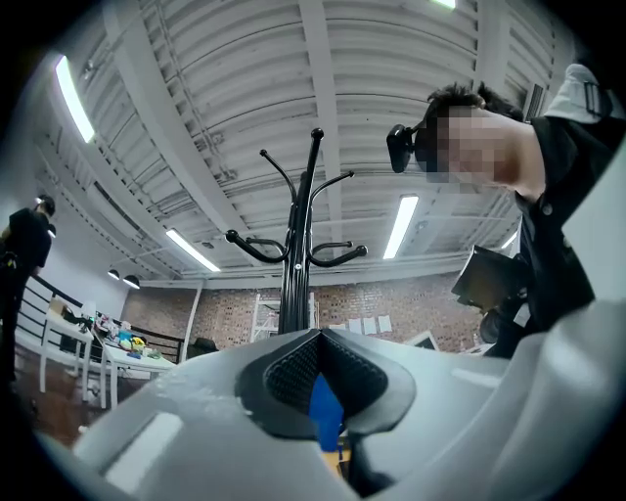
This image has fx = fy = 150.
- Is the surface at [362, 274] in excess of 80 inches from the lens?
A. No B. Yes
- B
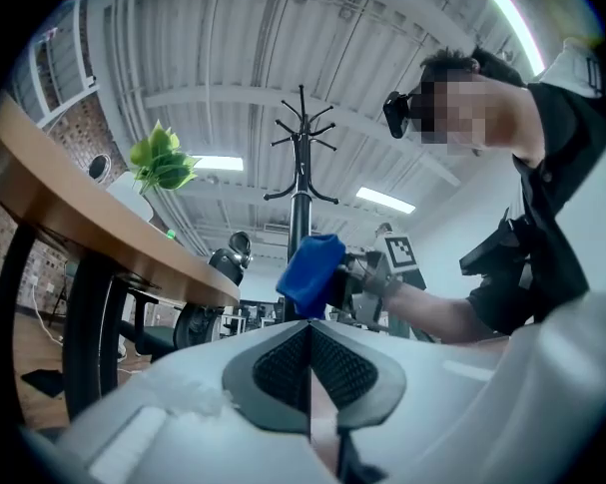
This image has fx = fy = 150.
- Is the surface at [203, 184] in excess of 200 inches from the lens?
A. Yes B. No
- B
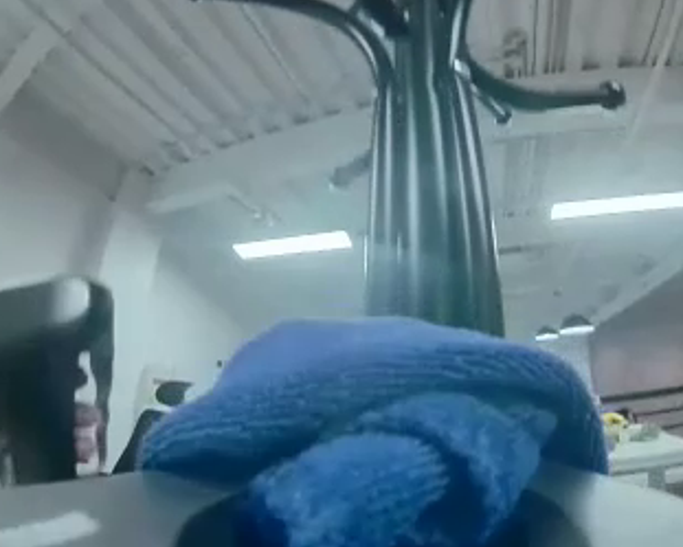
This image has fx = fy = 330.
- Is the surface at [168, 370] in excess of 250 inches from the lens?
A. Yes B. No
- B
